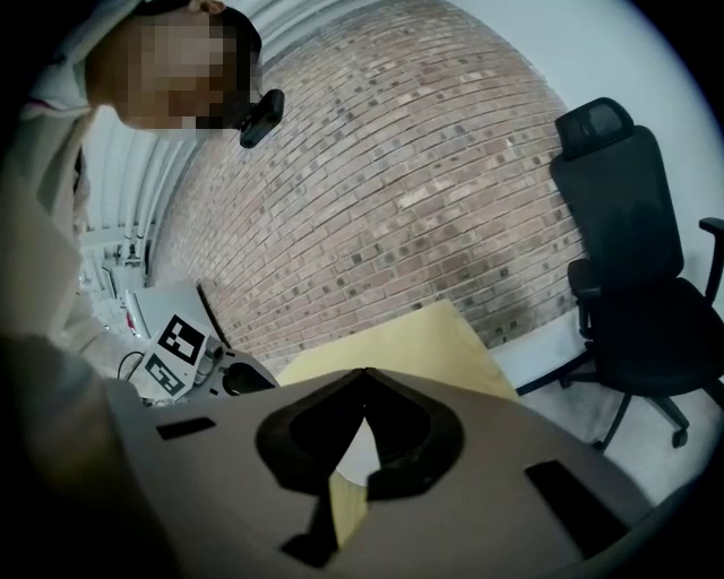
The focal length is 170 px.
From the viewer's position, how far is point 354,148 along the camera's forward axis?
60.5 cm

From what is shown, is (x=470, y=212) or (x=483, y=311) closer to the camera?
(x=470, y=212)

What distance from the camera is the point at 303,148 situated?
65.5cm

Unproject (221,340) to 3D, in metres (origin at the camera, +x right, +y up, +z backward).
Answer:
(-1.283, -0.523, -1.208)

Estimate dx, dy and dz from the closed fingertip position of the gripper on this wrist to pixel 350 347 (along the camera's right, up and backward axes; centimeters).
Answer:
(-3.7, -14.4, -38.5)

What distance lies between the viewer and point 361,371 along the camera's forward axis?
104 millimetres

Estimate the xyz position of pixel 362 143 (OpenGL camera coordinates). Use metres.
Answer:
(-0.009, 0.584, -0.592)

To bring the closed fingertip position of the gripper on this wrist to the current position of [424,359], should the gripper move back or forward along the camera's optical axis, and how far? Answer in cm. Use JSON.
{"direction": "forward", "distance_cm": 17.4}

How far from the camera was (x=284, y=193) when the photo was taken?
2.409 feet

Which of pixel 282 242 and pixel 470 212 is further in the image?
pixel 282 242

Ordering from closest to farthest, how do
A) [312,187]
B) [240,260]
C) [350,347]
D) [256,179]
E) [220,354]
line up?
[220,354], [350,347], [312,187], [256,179], [240,260]

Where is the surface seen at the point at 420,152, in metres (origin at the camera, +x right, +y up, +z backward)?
(0.217, 0.510, -0.549)

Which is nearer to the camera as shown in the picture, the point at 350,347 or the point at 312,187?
the point at 350,347

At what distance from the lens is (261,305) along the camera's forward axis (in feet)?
3.095

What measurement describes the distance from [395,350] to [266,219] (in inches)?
34.43

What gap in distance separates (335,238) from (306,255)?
0.175 metres

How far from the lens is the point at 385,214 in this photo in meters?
0.646

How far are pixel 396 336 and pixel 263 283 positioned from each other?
0.835 metres

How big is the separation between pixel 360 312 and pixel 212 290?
1.227 meters

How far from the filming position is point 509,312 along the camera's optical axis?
59.3cm

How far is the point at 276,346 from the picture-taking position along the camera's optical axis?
0.995 m

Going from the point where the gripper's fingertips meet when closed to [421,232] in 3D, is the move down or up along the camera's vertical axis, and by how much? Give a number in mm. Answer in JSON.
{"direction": "up", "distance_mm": 249}

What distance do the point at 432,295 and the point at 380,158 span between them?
1.966 ft

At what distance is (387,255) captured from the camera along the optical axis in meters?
0.683

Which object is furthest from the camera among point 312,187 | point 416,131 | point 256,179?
point 256,179

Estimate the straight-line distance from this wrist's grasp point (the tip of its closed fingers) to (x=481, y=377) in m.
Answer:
0.188

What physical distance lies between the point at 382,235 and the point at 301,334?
0.689 metres
